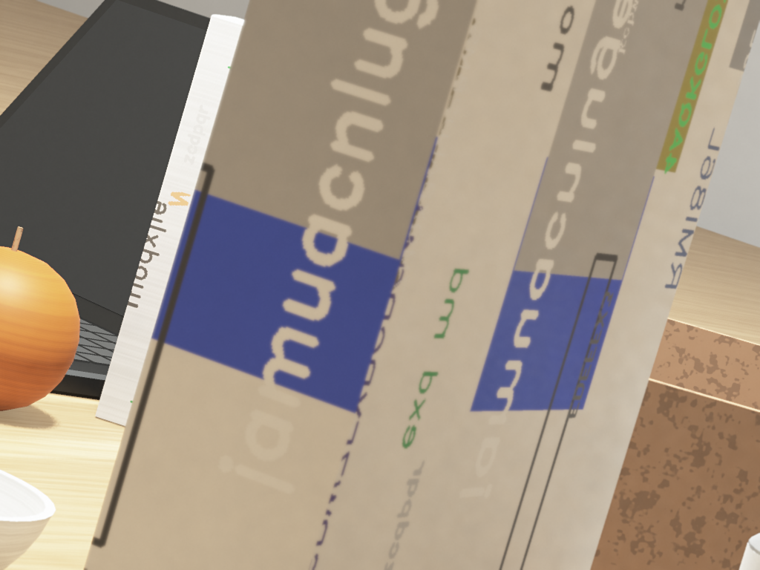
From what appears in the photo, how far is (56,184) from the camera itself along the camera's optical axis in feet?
5.50

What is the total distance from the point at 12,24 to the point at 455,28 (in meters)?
3.61

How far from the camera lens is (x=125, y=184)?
165.0 cm

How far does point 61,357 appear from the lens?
4.297 feet

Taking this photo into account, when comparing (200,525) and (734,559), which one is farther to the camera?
(734,559)

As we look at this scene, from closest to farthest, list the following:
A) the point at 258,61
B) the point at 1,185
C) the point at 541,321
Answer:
the point at 258,61, the point at 541,321, the point at 1,185

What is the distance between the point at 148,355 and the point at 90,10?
4.42 m

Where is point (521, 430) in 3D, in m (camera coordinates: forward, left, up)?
(0.795, -0.036, -0.037)

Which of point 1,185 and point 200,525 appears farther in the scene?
point 1,185

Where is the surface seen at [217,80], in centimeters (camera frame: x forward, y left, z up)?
(136.8, 7.1, 8.9)

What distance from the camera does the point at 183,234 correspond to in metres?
0.72

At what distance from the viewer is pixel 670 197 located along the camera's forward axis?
840mm

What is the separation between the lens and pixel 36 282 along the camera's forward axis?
51.28 inches

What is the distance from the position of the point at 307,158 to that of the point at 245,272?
0.03m

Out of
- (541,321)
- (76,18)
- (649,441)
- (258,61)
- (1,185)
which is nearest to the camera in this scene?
(258,61)

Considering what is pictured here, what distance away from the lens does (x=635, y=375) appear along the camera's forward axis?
0.86 metres

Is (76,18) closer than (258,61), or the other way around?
(258,61)

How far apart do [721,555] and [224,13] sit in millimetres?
3905

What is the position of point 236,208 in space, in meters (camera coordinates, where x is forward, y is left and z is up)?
(0.715, 0.033, 0.017)

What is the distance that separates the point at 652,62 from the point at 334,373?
14.4 centimetres

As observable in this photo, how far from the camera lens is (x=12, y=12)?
4.59 meters

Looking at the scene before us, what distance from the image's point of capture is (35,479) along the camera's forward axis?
1.21 m

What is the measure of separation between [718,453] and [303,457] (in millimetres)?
378
